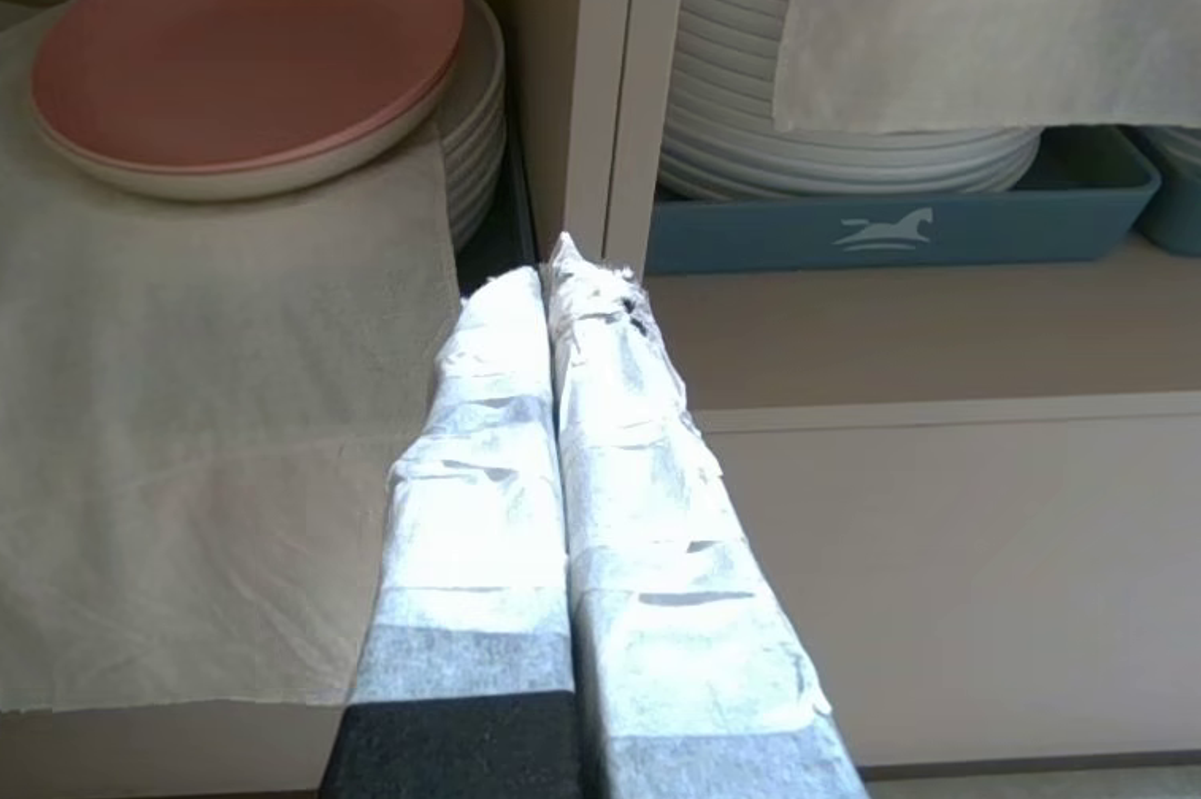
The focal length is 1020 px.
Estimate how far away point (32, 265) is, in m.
0.392
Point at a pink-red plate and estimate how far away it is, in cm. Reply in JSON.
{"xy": [243, 65], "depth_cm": 45.2}
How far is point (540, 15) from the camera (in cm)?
37.0
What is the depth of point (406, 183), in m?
0.392
